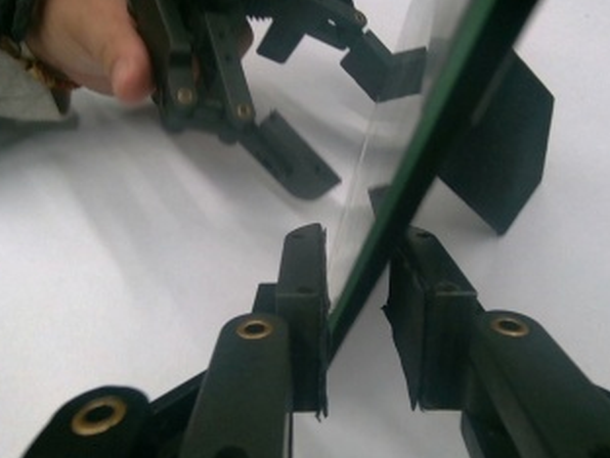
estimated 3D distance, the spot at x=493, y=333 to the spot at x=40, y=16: 26 centimetres
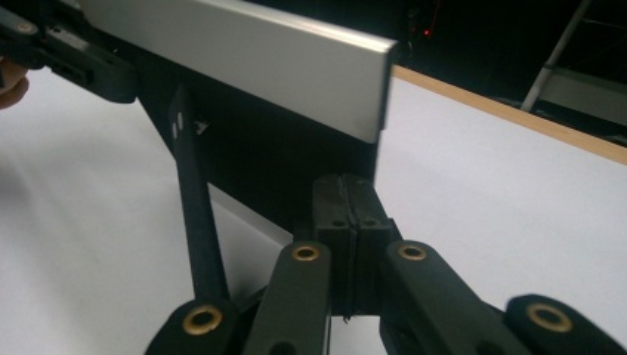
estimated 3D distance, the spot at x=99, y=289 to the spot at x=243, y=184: 10 centimetres
